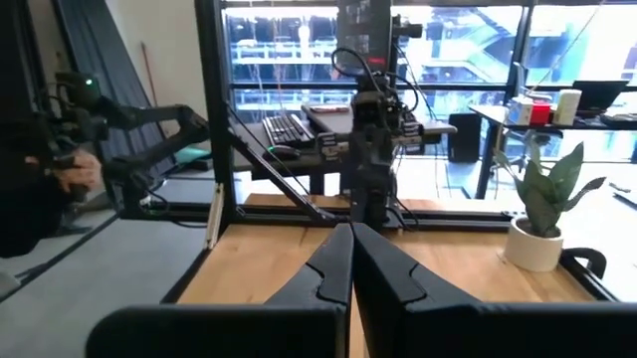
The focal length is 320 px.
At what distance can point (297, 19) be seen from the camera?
334.9cm

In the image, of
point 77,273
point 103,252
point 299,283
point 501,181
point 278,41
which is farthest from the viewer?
point 278,41

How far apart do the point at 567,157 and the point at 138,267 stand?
7.181 feet

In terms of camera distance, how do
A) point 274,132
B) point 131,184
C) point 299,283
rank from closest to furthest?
point 299,283
point 131,184
point 274,132

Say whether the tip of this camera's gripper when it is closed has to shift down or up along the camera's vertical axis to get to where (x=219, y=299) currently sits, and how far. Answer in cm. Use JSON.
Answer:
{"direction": "down", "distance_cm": 19.3}

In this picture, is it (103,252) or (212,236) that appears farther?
(103,252)

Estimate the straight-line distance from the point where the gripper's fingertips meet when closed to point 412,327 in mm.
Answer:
57

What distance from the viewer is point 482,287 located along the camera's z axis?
585mm

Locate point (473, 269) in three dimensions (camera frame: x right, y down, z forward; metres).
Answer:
(0.295, 0.182, 0.634)

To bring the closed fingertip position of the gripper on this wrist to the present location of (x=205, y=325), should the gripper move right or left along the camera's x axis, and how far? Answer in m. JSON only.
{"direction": "left", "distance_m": 0.023}

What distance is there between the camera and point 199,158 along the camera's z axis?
3.467m

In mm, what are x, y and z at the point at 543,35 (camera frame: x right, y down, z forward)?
(2257, -1471, 3266)

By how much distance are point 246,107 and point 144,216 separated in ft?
9.956

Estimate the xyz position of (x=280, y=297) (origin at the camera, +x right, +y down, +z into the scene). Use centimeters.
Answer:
(-0.8, 2.2, 6.0)

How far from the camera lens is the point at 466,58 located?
3.448 metres

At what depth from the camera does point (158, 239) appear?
7.496 ft

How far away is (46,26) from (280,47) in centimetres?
195.7

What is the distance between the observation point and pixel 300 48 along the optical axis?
3.448m

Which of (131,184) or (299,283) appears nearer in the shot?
(299,283)

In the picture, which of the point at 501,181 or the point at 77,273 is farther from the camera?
the point at 501,181

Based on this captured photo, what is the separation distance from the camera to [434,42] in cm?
341.2

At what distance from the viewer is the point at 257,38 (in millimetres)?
3467

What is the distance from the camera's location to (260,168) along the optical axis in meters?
0.754

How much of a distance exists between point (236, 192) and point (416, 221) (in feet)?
1.461

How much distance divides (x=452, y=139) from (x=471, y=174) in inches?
16.98

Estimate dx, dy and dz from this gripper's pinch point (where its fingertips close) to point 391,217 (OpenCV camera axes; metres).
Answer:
(0.153, 0.077, 0.674)

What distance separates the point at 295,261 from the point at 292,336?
0.647 m
